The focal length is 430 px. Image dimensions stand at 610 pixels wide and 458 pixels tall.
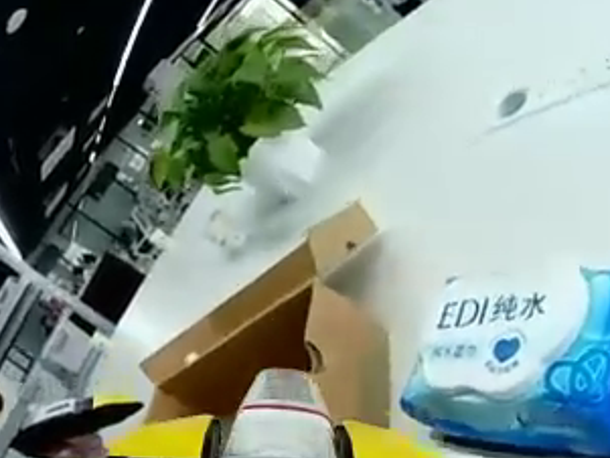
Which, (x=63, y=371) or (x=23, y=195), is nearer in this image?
(x=63, y=371)

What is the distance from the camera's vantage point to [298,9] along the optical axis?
544.3 centimetres

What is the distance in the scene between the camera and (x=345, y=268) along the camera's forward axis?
50.2 cm

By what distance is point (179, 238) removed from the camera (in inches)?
65.04

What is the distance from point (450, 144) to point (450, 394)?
1.119 ft

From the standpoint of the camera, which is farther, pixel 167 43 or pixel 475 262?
pixel 167 43

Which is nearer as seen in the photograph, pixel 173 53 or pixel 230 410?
pixel 230 410

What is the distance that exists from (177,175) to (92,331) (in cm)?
188.2

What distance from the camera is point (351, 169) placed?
0.675 m

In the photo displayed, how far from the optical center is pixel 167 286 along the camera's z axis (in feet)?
4.115

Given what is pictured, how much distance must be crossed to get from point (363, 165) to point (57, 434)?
0.541 m

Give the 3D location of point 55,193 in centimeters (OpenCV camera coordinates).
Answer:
(-350.4, -49.9, 529.7)

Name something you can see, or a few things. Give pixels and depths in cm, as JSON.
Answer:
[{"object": "EDI wipes pack", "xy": [529, 361], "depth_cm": 17.0}, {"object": "box", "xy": [266, 323], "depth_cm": 38.0}]

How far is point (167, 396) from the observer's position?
480 millimetres

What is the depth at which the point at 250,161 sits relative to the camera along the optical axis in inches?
29.20

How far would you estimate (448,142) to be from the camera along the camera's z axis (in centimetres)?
48.1

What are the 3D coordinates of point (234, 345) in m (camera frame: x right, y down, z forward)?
(-0.069, 0.115, 0.407)

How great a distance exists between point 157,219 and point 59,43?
8.843 ft
